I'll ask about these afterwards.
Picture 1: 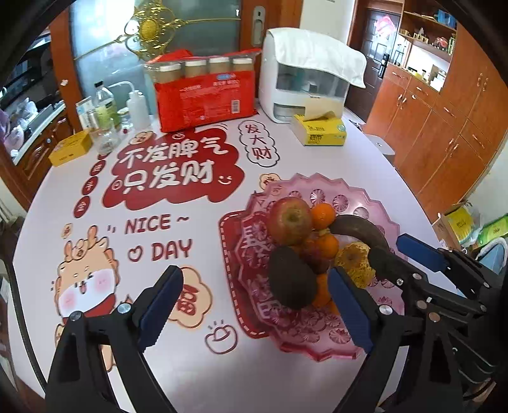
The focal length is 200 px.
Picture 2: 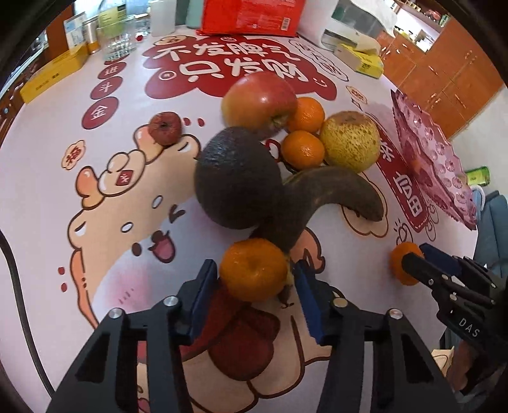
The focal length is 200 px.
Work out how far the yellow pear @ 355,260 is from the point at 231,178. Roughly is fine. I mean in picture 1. The point at 231,178 lies at a distance from the yellow pear @ 355,260 of about 273 millimetres.
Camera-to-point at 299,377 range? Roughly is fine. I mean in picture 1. The depth at the point at 299,377 is 189 millimetres.
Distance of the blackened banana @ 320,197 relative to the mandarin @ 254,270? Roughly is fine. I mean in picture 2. The distance of the mandarin @ 254,270 from the blackened banana @ 320,197 is about 78 millimetres.
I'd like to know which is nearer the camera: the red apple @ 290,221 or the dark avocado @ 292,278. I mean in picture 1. Between the red apple @ 290,221 and the dark avocado @ 292,278, the lens is nearest to the dark avocado.
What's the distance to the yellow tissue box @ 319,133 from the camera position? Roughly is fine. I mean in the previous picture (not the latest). The yellow tissue box @ 319,133 appears at a camera distance of 443 millimetres.
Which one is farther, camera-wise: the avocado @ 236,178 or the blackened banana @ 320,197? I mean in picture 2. Between the avocado @ 236,178 and the blackened banana @ 320,197, the greater distance from the camera belongs to the blackened banana.
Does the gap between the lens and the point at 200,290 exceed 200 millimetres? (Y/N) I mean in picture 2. N
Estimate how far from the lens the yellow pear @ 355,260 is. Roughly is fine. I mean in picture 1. The yellow pear @ 355,260 lies at roughly 232 millimetres from the camera.
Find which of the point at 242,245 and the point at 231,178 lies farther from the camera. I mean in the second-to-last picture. Given the point at 242,245 and the point at 231,178, the farther one from the lens is the point at 231,178.
